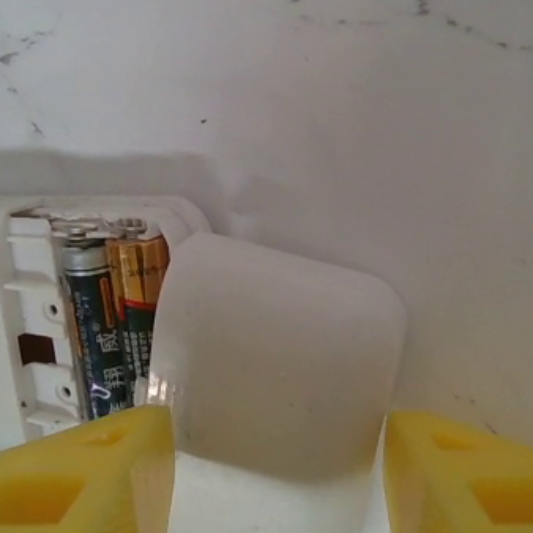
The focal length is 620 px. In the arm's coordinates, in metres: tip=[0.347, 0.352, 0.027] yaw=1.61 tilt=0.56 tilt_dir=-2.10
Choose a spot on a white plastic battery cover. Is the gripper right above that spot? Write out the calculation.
White plastic battery cover: at (276, 354)
Where the gripper would land: (279, 438)
Error right in the image ≈ 0.000 m
Error up in the image ≈ 0.013 m
Image right, in the arm's axes = (cos(yaw), sin(yaw)) = (cos(1.61), sin(1.61)) = (-0.039, 0.999)
Image up, in the arm's axes = (-sin(yaw), cos(yaw)) = (-0.999, -0.039)
Move = error right * image right + error up * image up = 0.000 * (-0.039, 0.999) + 0.013 * (-0.999, -0.039) = (-0.013, -0.001) m
Target = tip + move = (0.347, 0.352) + (-0.013, -0.001) = (0.334, 0.351) m
Distance to move = sqrt((-0.013)^2 + (-0.001)^2) = 0.013 m
Lined up (within 0.02 m)? 0.013 < 0.02, so yes
